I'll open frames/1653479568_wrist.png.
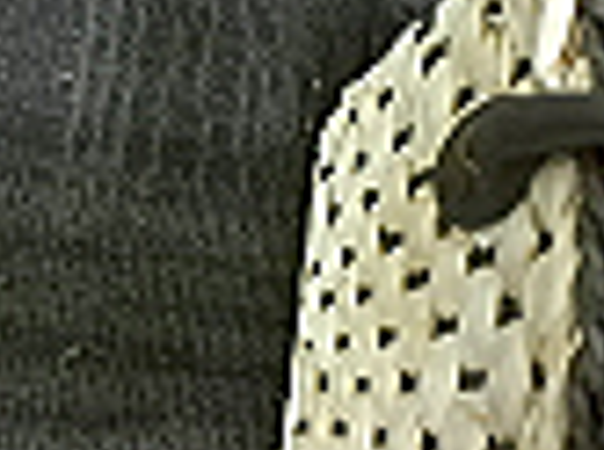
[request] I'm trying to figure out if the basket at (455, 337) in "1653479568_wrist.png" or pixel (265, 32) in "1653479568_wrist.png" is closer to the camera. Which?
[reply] the basket at (455, 337) in "1653479568_wrist.png"
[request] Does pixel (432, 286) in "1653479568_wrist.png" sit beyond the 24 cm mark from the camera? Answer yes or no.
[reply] no
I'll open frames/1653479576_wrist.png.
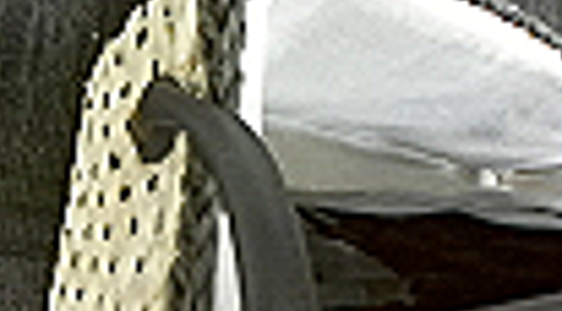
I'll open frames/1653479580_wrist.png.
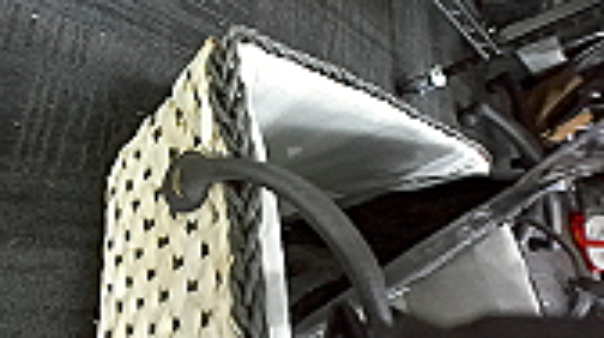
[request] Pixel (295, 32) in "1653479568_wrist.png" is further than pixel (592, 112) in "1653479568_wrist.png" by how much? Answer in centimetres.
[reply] 18.8 cm
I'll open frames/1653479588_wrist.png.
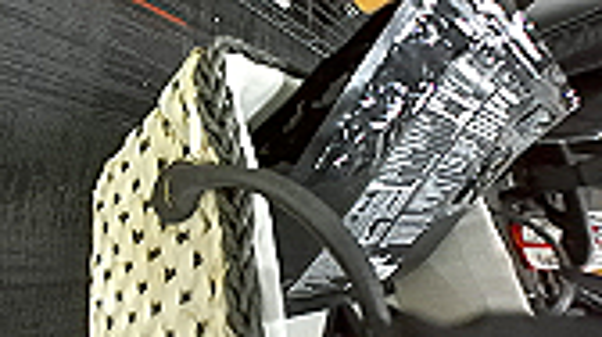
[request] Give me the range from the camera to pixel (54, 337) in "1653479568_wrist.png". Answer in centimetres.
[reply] 23.2 cm
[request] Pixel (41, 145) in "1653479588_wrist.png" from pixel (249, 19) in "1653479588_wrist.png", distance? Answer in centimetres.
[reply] 51.1 cm
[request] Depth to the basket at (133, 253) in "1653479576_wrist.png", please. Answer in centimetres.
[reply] 16.8 cm
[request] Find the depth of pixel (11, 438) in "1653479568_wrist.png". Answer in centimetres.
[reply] 22.0 cm
